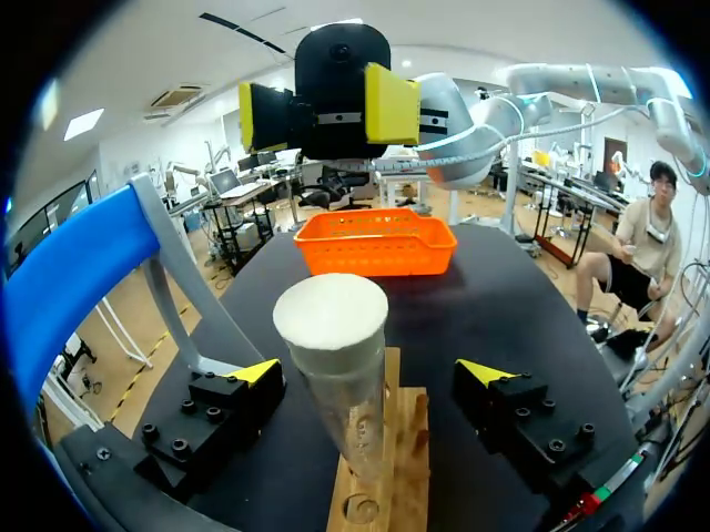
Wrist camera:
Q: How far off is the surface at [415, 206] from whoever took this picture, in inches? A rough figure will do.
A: Approximately 87 inches.
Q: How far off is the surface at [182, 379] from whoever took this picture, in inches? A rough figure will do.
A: Approximately 10 inches.
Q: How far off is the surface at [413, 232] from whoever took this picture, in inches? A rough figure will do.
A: Approximately 20 inches.
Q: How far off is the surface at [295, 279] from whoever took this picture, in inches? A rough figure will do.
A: Approximately 18 inches.
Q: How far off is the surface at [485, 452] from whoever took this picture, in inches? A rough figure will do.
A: Approximately 6 inches.
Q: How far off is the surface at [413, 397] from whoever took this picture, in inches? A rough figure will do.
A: Approximately 9 inches.
